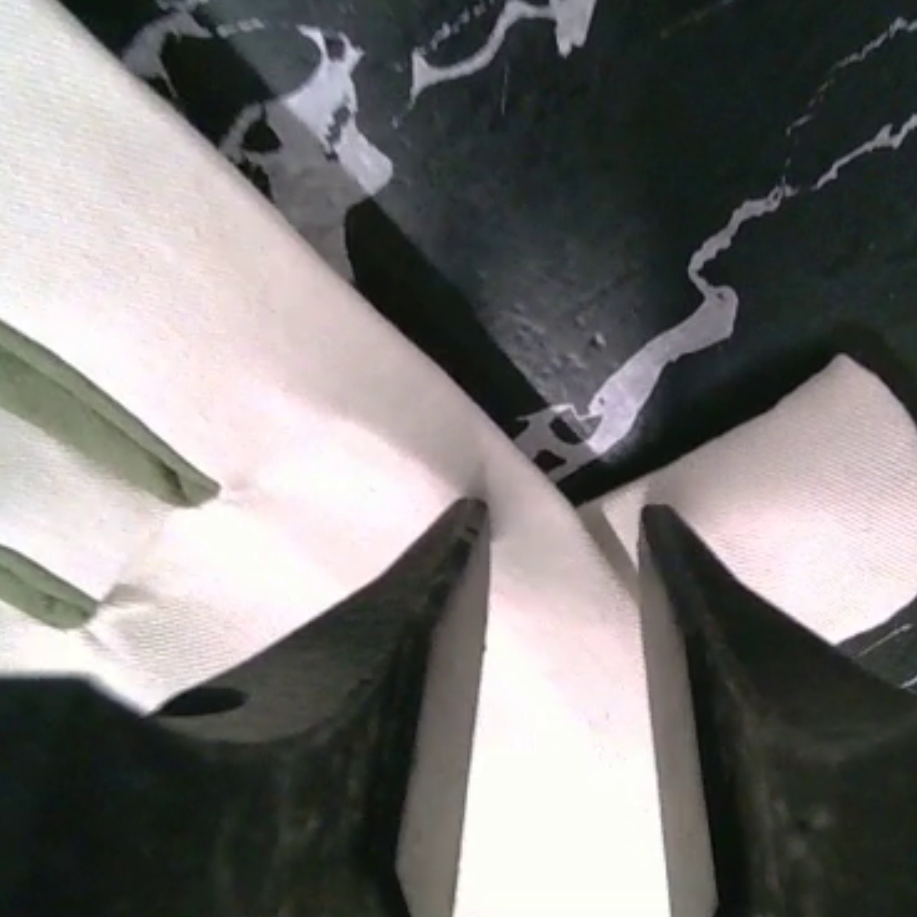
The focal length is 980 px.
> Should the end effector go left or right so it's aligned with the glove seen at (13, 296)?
left
